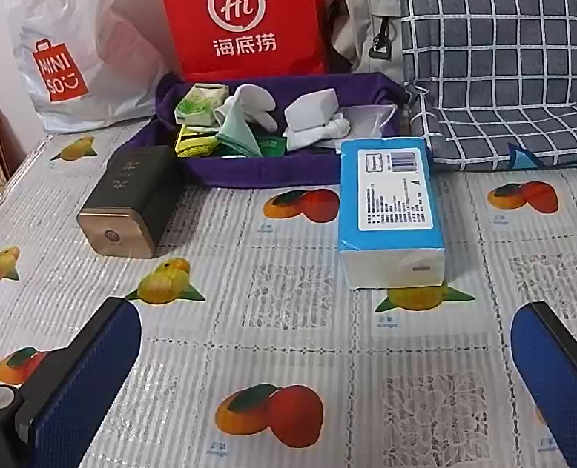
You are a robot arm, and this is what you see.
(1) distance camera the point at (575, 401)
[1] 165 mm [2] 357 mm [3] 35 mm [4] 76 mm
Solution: 4
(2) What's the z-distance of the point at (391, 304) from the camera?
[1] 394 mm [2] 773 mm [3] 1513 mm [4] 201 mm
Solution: 1
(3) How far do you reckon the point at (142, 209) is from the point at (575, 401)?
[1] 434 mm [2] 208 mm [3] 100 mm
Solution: 1
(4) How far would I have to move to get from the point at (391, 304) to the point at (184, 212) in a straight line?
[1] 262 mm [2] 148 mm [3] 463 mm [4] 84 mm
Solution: 1
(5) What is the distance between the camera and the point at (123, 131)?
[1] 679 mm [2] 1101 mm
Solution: 1
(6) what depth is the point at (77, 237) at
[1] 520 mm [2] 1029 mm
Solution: 1
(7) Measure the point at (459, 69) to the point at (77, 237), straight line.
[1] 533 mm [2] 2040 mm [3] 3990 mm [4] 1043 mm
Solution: 1
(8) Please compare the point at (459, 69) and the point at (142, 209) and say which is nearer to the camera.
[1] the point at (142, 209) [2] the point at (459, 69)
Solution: 1
